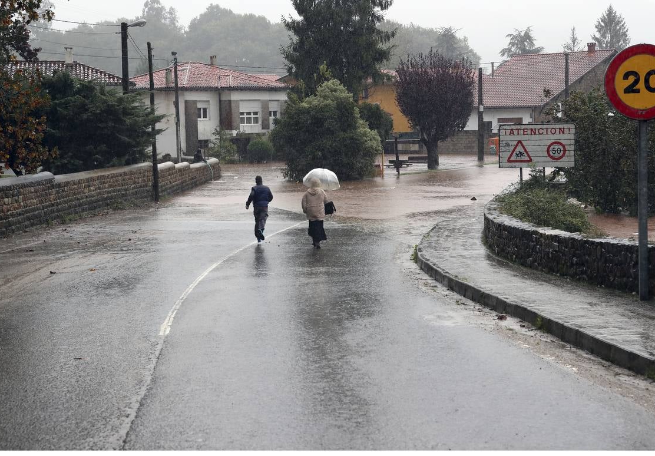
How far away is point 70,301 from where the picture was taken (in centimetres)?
1140

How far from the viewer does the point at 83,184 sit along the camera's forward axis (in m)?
25.0

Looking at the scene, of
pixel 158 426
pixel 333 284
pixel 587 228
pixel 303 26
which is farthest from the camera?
pixel 303 26

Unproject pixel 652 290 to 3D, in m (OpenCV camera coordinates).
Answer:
(3.69, 0.71, 9.73)

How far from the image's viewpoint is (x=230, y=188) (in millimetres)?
36593

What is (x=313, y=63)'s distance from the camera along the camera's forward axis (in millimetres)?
53766

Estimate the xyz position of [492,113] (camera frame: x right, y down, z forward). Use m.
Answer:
(13.38, -9.31, 69.68)

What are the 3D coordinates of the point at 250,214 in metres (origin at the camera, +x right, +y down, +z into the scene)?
(-2.25, -0.40, 25.07)

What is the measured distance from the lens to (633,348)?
7.45 metres

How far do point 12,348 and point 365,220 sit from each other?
51.2 feet

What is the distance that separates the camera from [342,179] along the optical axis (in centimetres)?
4006

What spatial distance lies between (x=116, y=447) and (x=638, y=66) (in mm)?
6192

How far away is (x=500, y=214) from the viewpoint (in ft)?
54.8

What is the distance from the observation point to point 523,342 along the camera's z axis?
8.53 m

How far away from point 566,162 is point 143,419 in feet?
46.2

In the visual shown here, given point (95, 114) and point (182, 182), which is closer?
point (95, 114)

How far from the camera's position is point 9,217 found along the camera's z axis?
66.2 ft

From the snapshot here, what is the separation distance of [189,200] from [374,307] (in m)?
21.1

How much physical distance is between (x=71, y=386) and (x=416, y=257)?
9.04 meters

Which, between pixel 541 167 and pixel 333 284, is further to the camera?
pixel 541 167

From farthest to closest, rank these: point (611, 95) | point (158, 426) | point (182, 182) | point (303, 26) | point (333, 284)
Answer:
1. point (303, 26)
2. point (182, 182)
3. point (333, 284)
4. point (611, 95)
5. point (158, 426)

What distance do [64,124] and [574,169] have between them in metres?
16.7

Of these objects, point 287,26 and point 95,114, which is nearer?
point 95,114
